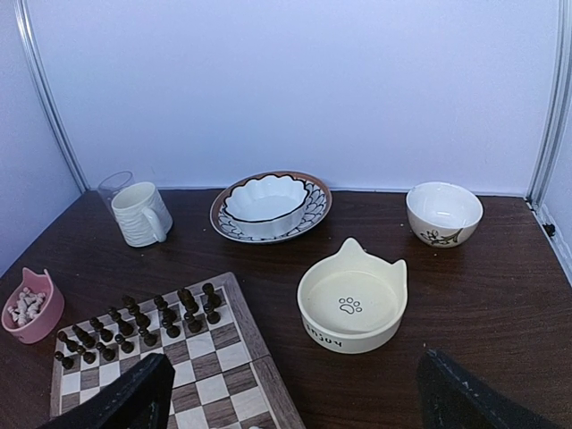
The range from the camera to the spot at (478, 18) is 362 mm.
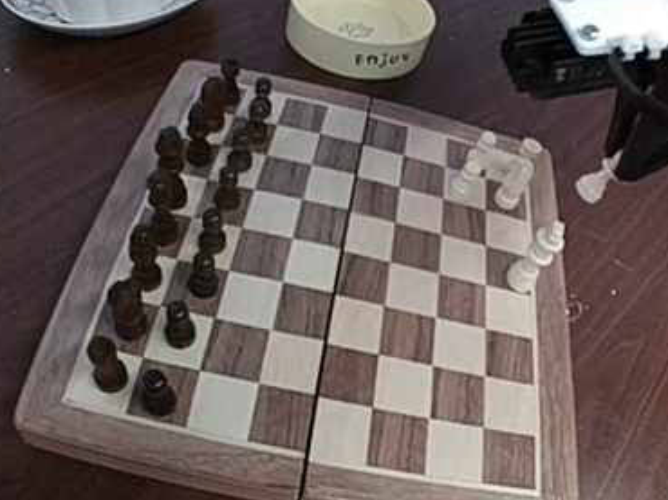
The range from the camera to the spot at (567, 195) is 455 mm.
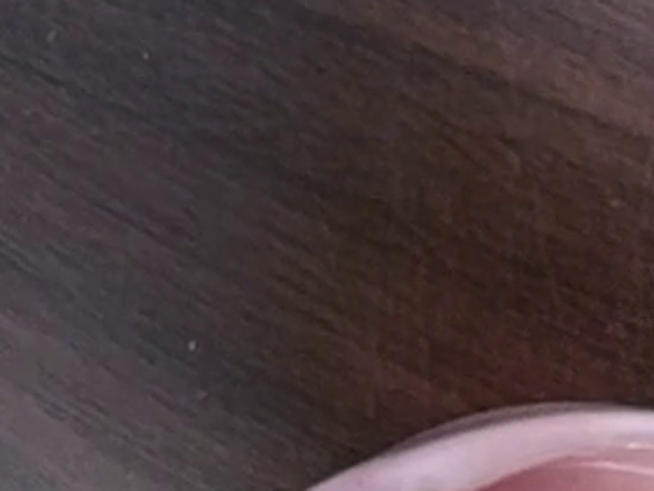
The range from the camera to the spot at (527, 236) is 132 mm.
